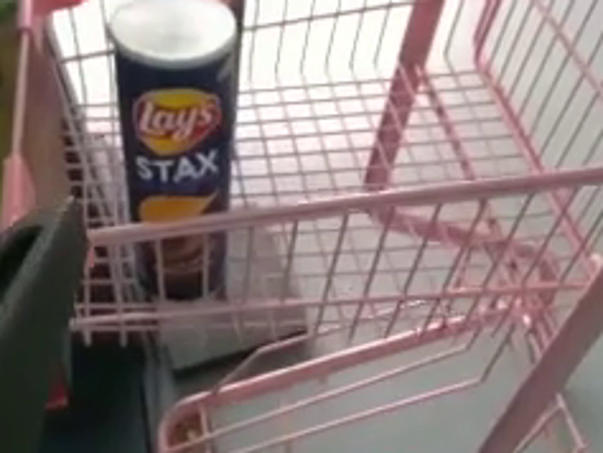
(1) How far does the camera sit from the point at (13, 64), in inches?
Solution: 28.5 inches.
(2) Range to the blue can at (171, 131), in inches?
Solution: 18.8 inches.
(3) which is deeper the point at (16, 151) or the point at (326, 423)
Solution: The point at (326, 423).
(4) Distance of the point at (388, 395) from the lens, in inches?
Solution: 48.7 inches.
